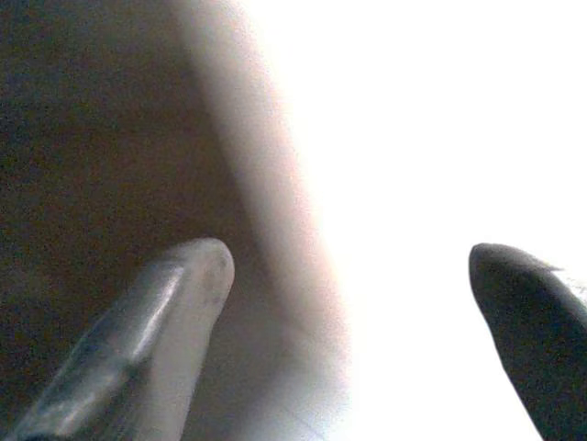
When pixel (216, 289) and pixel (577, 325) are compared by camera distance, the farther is pixel (216, 289).
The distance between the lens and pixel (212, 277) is 87 millimeters.
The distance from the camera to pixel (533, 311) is 72 millimeters.
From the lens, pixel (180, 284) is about 69 millimeters away.
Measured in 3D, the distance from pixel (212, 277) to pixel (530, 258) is 71 millimeters.
